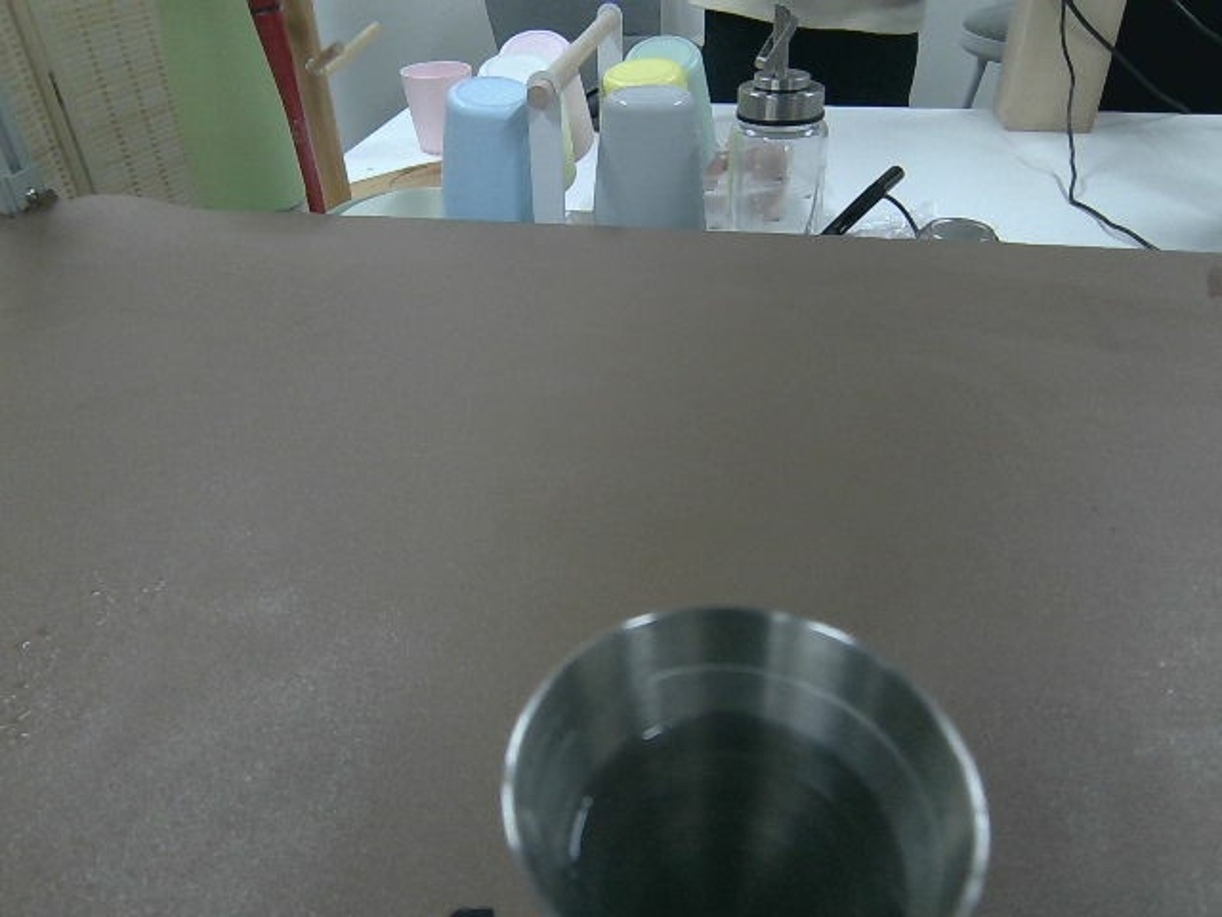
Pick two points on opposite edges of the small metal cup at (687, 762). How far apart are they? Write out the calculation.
Actual span ≈ 4.6 cm
Endpoints: (506, 762), (970, 762)
Span in the image = 970 - 506 = 464 px
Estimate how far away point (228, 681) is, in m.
0.249
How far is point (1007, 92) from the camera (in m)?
0.998
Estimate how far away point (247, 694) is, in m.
0.245
